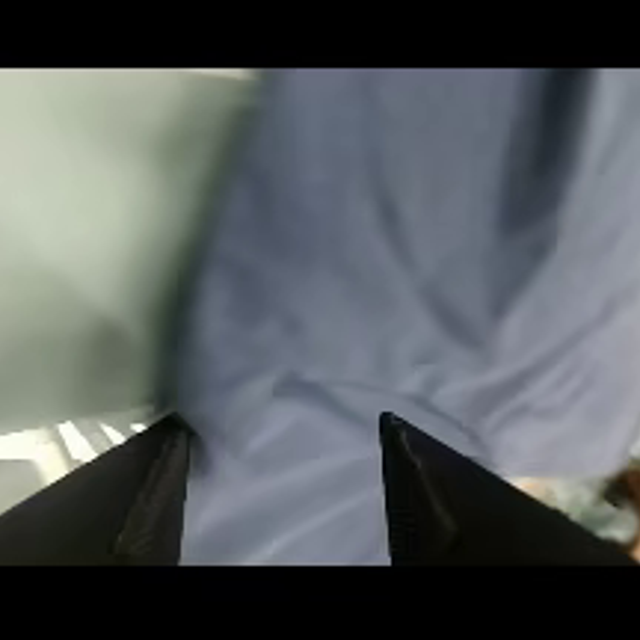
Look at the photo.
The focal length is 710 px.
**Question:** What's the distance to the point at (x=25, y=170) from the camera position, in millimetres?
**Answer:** The point at (x=25, y=170) sits about 119 millimetres away.

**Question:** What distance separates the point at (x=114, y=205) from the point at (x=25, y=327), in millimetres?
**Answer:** It comes to 29 millimetres.

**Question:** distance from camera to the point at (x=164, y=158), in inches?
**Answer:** The camera is 5.4 inches from the point at (x=164, y=158).

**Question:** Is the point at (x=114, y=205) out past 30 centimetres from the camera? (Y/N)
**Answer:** N

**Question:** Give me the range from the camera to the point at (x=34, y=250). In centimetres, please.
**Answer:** Estimated at 12.8 centimetres.

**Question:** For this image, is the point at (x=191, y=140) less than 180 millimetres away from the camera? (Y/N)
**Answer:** Y

